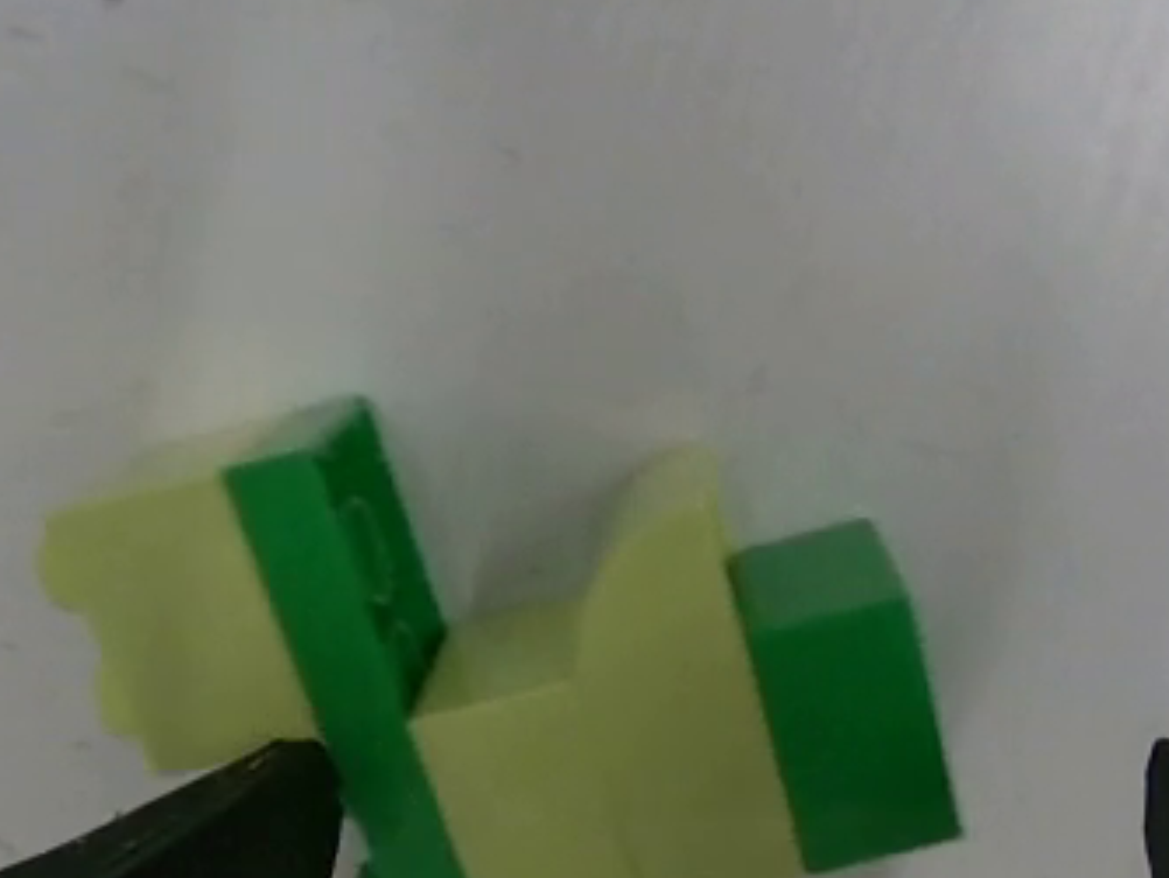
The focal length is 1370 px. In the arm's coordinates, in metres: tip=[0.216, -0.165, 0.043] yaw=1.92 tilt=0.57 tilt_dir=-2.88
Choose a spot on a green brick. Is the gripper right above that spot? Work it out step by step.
Green brick: at (824, 599)
Spot straight below the gripper: (729, 750)
Offset right in the picture ≈ 0.011 m
Offset up in the picture ≈ 0.016 m
Picture right, in the arm's axes = (cos(yaw), sin(yaw)) = (cos(1.92), sin(1.92)) = (-0.342, 0.940)
Picture up, in the arm's axes = (-sin(yaw), cos(yaw)) = (-0.940, -0.342)
Move = offset right × picture right + offset up × picture up = 0.011 × (-0.342, 0.940) + 0.016 × (-0.940, -0.342) = (-0.019, 0.005) m
Goal = tip + move = (0.216, -0.165) + (-0.019, 0.005) = (0.197, -0.160) m
Length of the move = √((-0.019)² + 0.005²) = 0.01965 m
Lined up (within 0.02 m)? 0.01965 < 0.02, so yes
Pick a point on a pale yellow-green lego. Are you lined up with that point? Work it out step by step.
Pale yellow-green lego: at (589, 732)
Spot straight below the gripper: (729, 750)
Offset right in the picture ≈ -0.015 m
Offset up in the picture ≈ 0.003 m
Picture right, in the arm's axes = (cos(yaw), sin(yaw)) = (cos(1.92), sin(1.92)) = (-0.342, 0.940)
Picture up, in the arm's axes = (-sin(yaw), cos(yaw)) = (-0.940, -0.342)
Move = offset right × picture right + offset up × picture up = -0.015 × (-0.342, 0.940) + 0.003 × (-0.940, -0.342) = (0.002, -0.015) m
Goal = tip + move = (0.216, -0.165) + (0.002, -0.015) = (0.218, -0.180) m
Length of the move = √(0.002² + (-0.015)²) = 0.015 m
Lined up (within 0.02 m)? 0.015 < 0.02, so yes
